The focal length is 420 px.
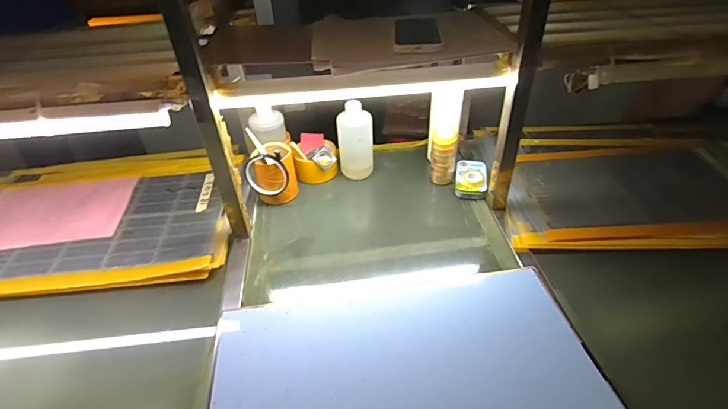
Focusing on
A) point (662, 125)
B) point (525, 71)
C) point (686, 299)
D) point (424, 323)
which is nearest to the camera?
point (424, 323)

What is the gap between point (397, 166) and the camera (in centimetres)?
96.6

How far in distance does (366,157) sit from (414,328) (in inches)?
16.53

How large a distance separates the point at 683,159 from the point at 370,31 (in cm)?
75.0

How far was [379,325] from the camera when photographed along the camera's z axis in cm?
62.8

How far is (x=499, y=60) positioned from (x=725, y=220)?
1.911 ft

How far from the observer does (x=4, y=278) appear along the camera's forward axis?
0.721 metres

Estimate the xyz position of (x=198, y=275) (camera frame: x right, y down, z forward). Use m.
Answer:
(-0.280, 0.120, 0.712)

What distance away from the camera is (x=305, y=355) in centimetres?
60.1

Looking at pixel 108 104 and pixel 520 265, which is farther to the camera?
pixel 520 265

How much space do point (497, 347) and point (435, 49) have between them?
0.449m

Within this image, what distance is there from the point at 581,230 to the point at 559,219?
5.0 centimetres

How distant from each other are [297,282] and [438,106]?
450 millimetres

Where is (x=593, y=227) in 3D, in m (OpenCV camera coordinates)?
(0.422, 0.042, 0.771)

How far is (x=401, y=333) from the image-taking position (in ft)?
2.003

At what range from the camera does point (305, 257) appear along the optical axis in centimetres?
76.1

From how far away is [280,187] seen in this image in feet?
2.758

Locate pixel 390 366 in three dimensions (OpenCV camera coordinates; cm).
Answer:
(3.7, 22.3, 58.0)

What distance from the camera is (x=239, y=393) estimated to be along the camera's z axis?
559 mm

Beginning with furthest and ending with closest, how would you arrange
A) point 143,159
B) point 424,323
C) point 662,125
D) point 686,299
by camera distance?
point 662,125 > point 143,159 > point 686,299 > point 424,323

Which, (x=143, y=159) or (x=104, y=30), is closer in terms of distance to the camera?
(x=104, y=30)

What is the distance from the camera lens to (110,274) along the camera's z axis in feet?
2.361

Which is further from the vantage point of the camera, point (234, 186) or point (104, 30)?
point (104, 30)
